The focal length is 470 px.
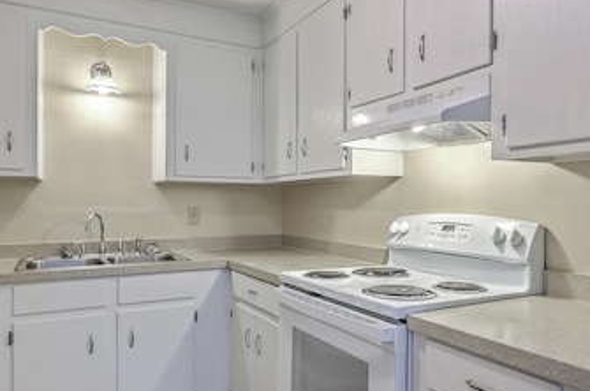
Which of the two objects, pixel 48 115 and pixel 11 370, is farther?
pixel 48 115

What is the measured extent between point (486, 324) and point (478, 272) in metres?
0.58

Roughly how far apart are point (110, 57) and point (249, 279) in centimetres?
162

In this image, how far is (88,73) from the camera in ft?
9.31

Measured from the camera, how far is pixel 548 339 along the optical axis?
1.07 metres

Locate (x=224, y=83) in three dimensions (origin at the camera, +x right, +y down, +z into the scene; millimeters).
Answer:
(-423, -675, 2918)

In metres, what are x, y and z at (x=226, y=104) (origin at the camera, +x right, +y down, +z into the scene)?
(-0.41, -0.55, 2.92)

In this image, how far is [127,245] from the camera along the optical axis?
2893mm

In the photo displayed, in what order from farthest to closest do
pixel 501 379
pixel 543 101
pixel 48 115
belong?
pixel 48 115 > pixel 543 101 > pixel 501 379

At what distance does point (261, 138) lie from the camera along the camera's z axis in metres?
2.99

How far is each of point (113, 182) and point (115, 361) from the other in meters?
1.08

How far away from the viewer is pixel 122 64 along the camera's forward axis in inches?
116

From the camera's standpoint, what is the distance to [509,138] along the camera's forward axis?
1.42 m

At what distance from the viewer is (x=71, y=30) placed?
2546 mm

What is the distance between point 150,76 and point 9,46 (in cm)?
79

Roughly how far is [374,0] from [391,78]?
1.21 feet

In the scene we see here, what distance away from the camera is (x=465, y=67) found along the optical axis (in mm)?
1571

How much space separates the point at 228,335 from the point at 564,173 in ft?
6.02

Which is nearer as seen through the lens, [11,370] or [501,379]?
[501,379]

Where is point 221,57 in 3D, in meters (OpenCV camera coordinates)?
(-0.44, -0.83, 2.91)

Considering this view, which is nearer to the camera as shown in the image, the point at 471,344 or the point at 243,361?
the point at 471,344

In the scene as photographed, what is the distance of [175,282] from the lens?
8.04 feet

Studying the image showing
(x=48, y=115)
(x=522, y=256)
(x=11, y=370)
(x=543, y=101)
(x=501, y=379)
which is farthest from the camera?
(x=48, y=115)
